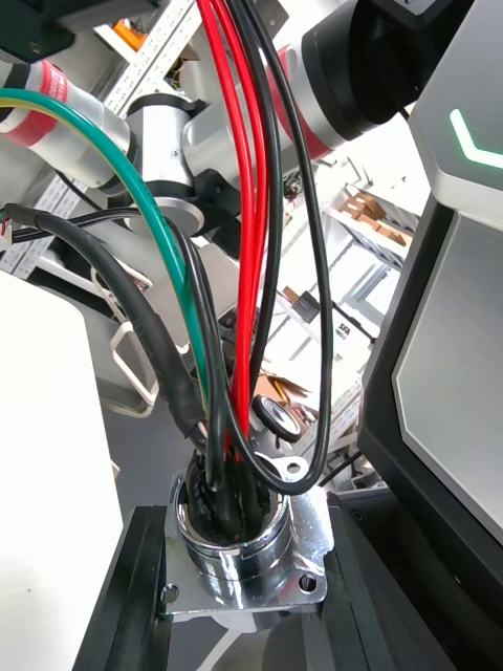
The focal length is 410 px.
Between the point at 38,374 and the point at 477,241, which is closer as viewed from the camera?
the point at 477,241

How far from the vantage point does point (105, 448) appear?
0.61 meters

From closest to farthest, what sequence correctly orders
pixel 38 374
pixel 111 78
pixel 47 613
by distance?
pixel 47 613 → pixel 38 374 → pixel 111 78

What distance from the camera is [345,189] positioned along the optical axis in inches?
137.65

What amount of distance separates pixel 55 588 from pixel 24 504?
0.10 metres

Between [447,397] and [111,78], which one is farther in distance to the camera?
[111,78]

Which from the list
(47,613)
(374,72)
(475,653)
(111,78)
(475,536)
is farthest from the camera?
(111,78)

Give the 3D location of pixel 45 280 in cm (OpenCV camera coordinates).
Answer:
(-114.1, -30.3, 230.7)

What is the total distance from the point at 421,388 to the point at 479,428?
0.03 metres

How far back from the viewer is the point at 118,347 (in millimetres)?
1160

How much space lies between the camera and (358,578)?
0.09 meters

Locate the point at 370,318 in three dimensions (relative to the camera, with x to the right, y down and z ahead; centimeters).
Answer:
(102.0, -13.2, 342.5)

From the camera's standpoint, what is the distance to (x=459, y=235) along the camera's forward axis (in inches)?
6.21

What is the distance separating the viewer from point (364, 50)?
0.934ft

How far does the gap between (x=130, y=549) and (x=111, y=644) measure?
0.071ft

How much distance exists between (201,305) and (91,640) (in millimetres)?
67

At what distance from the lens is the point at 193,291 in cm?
9.1

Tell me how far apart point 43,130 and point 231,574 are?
351 mm

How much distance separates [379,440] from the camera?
7.40 inches

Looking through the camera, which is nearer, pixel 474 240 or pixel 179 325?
pixel 474 240

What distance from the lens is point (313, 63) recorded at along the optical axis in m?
0.30

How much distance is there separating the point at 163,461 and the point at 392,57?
5.805 ft

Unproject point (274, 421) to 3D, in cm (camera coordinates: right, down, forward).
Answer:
(12.9, 43.4, 203.2)
